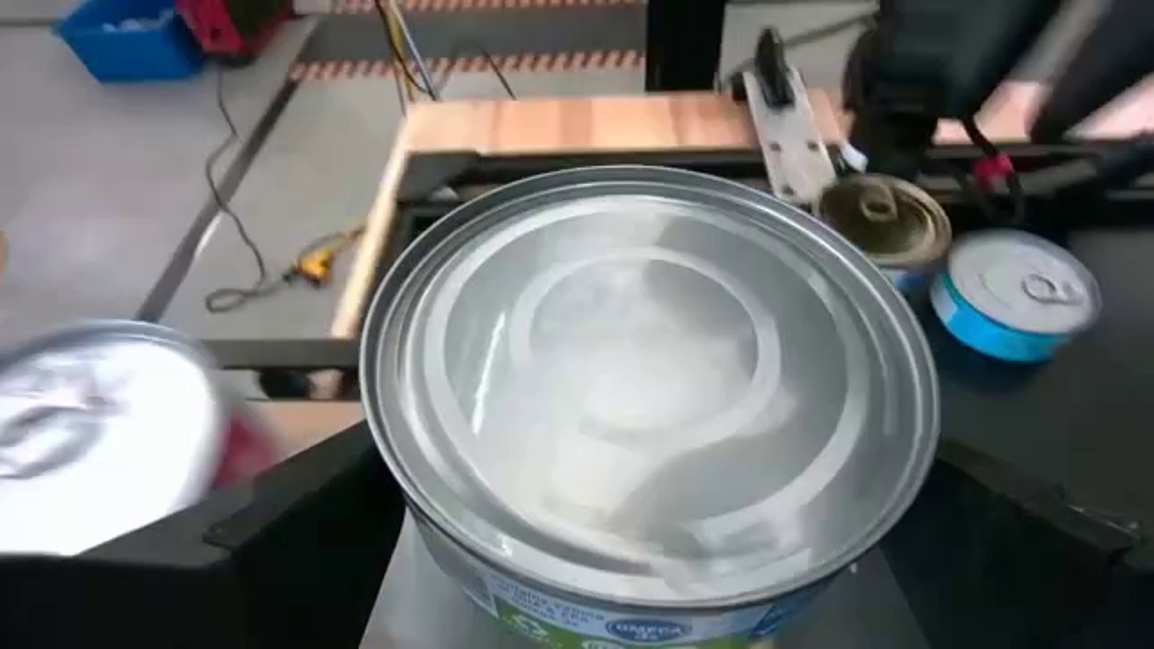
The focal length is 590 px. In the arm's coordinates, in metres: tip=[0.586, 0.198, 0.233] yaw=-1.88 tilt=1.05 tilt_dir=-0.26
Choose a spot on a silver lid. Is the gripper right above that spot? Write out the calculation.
Silver lid: pixel (651, 386)
Spot straight below the gripper: (636, 431)
Offset right in the picture ≈ 0.003 m
Offset up in the picture ≈ -0.006 m (as if seen from straight overhead; perspective puts the point's pixel above the landing spot)
Picture right, in the arm's axes = (cos(yaw), sin(yaw)) = (cos(-1.88), sin(-1.88)) = (-0.304, -0.953)
Picture up, in the arm's axes = (-sin(yaw), cos(yaw)) = (0.953, -0.304)
Move = offset right × picture right + offset up × picture up = 0.003 × (-0.304, -0.953) + (-0.006) × (0.953, -0.304) = (-0.007, -0.001) m
Goal = tip + move = (0.586, 0.198) + (-0.007, -0.001) = (0.579, 0.197) m
Distance to move = √((-0.007)² + (-0.001)²) = 0.007 m
Lined up (within 0.02 m)? 0.007 < 0.02, so yes
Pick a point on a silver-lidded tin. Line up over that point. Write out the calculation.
Silver-lidded tin: pixel (879, 210)
Spot straight below the gripper: (636, 431)
Offset right in the picture ≈ 0.176 m
Offset up in the picture ≈ 0.261 m
Picture right, in the arm's axes = (cos(yaw), sin(yaw)) = (cos(-1.88), sin(-1.88)) = (-0.304, -0.953)
Picture up, in the arm's axes = (-sin(yaw), cos(yaw)) = (0.953, -0.304)
Move = offset right × picture right + offset up × picture up = 0.176 × (-0.304, -0.953) + 0.261 × (0.953, -0.304) = (0.195, -0.247) m
Goal = tip + move = (0.586, 0.198) + (0.195, -0.247) = (0.781, -0.049) m
Distance to move = √(0.195² + (-0.247)²) = 0.315 m
Lined up before moving (within 0.02 m)? 0.315 ≥ 0.02, so no
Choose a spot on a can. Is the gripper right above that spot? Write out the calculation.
Can: pixel (1016, 298)
Spot straight below the gripper: (636, 431)
Offset right in the picture ≈ 0.241 m
Offset up in the picture ≈ 0.189 m
Picture right, in the arm's axes = (cos(yaw), sin(yaw)) = (cos(-1.88), sin(-1.88)) = (-0.304, -0.953)
Picture up, in the arm's axes = (-sin(yaw), cos(yaw)) = (0.953, -0.304)
Move = offset right × picture right + offset up × picture up = 0.241 × (-0.304, -0.953) + 0.189 × (0.953, -0.304) = (0.107, -0.287) m
Goal = tip + move = (0.586, 0.198) + (0.107, -0.287) = (0.693, -0.089) m
Distance to move = √(0.107² + (-0.287)²) = 0.306 m
Lined up (within 0.02 m)? 0.306 ≥ 0.02, so no
